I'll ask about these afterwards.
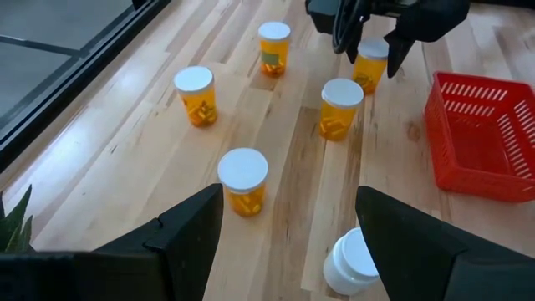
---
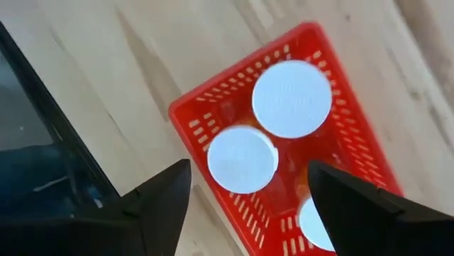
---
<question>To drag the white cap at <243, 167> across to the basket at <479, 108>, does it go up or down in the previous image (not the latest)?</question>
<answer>up</answer>
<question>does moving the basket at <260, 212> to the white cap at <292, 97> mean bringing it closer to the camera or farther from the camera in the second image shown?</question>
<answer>closer</answer>
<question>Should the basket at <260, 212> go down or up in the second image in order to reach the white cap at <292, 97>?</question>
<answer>up</answer>
